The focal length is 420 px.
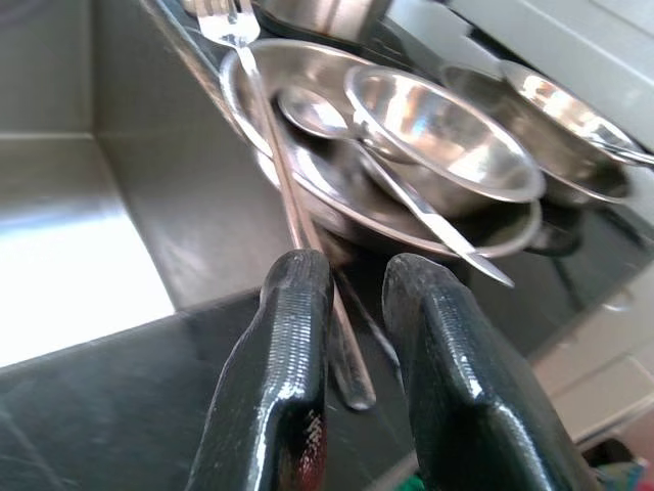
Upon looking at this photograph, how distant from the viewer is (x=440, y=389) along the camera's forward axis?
6.2 cm

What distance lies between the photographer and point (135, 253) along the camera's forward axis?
17.30 inches

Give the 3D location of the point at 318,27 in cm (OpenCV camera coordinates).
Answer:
(-0.8, -19.2, 35.7)

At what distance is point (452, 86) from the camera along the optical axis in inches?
13.65

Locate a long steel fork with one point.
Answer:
(267, 123)

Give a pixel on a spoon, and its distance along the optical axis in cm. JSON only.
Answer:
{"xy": [337, 129], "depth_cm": 24.6}

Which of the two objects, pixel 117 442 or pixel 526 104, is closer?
pixel 117 442

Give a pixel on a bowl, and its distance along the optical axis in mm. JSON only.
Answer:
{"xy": [440, 133], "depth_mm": 269}

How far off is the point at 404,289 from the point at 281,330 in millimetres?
32

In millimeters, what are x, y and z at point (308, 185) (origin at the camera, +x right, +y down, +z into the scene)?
(-8, -26, 173)

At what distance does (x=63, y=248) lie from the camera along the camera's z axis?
1.375 ft

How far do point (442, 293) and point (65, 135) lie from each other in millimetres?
571

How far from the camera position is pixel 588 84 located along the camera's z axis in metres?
0.46

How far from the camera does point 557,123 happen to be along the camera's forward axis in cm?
31.5

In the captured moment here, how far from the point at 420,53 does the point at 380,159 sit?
33.5 centimetres

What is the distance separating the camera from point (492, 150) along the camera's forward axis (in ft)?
0.85

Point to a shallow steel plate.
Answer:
(307, 174)

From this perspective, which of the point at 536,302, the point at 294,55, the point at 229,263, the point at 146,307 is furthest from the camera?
the point at 146,307

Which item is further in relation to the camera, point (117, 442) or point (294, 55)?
point (294, 55)

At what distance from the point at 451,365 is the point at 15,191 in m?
0.53

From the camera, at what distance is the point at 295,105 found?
247 millimetres
